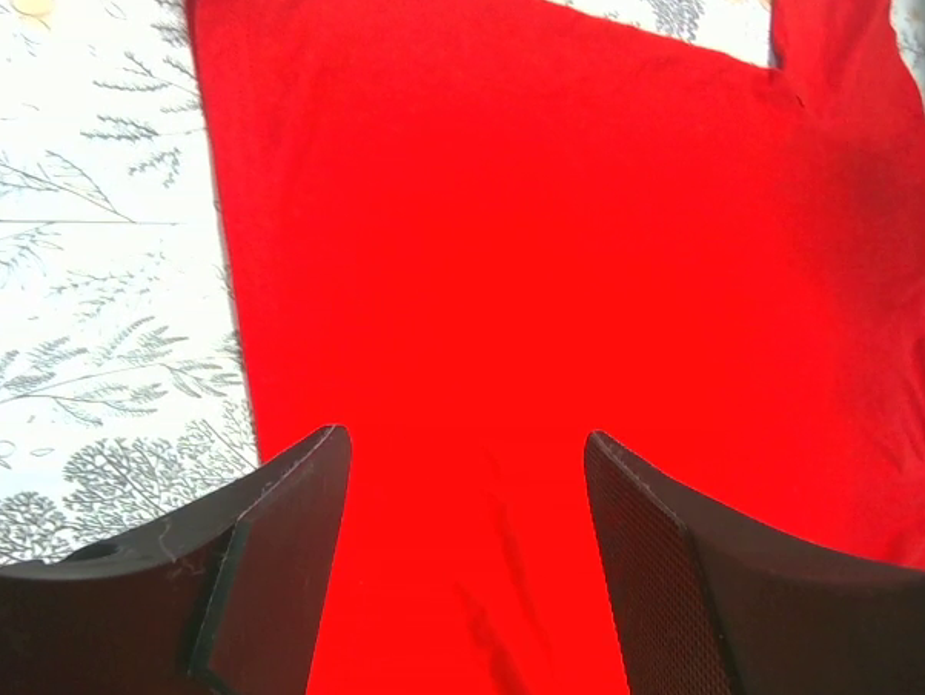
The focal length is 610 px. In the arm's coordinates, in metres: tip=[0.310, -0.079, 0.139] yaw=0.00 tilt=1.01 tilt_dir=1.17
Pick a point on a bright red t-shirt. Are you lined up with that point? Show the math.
Bright red t-shirt: at (526, 223)
Where the gripper would land, going straight down: (312, 415)
Error right in the image ≈ 0.107 m
Error up in the image ≈ 0.094 m
Image right, in the arm's axes = (cos(yaw), sin(yaw)) = (cos(0.00), sin(0.00)) = (1.000, 0.000)
Image up, in the arm's axes = (-sin(yaw), cos(yaw)) = (0.000, 1.000)
Move = error right * image right + error up * image up = 0.107 * (1.000, 0.000) + 0.094 * (0.000, 1.000) = (0.107, 0.094) m
Target = tip + move = (0.310, -0.079) + (0.107, 0.094) = (0.417, 0.015) m
Distance to move = sqrt(0.107^2 + 0.094^2) = 0.142 m
Lined up (within 0.02 m)? 0.142 >= 0.02, so no
